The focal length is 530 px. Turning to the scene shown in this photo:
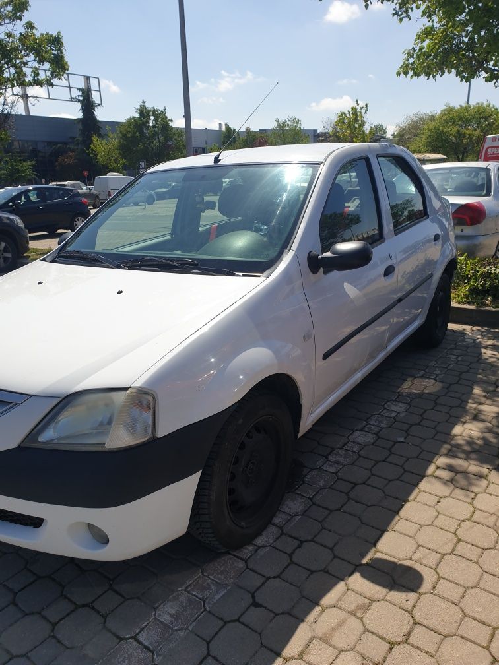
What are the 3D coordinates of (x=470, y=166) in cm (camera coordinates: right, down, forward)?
(331, -248, 793)

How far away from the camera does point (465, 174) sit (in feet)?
25.8

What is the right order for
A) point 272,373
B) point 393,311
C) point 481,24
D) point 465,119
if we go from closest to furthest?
point 272,373, point 393,311, point 481,24, point 465,119

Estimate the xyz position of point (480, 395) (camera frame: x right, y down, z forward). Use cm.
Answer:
(183, 50, 422)

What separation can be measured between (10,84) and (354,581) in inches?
599

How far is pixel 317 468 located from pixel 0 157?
50.4ft

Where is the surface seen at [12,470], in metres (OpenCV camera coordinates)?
(-0.88, 0.51, 1.97)

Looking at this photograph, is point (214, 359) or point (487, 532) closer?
point (214, 359)

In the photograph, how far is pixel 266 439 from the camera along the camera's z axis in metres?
2.59

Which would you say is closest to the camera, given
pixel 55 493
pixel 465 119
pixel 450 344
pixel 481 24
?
pixel 55 493

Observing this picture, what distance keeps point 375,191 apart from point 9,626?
3.24 meters

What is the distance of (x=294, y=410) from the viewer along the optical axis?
2803 millimetres

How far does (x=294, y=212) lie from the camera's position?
9.56 feet

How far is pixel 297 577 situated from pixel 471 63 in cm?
864

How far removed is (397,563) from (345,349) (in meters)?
1.21

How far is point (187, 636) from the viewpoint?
6.93 ft

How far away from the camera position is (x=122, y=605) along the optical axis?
2.29m

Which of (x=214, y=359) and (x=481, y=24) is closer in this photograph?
(x=214, y=359)

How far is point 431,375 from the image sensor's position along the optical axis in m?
4.65

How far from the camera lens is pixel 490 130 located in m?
38.2

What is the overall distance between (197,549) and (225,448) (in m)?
0.73

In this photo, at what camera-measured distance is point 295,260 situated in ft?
8.89

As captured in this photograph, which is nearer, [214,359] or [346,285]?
[214,359]
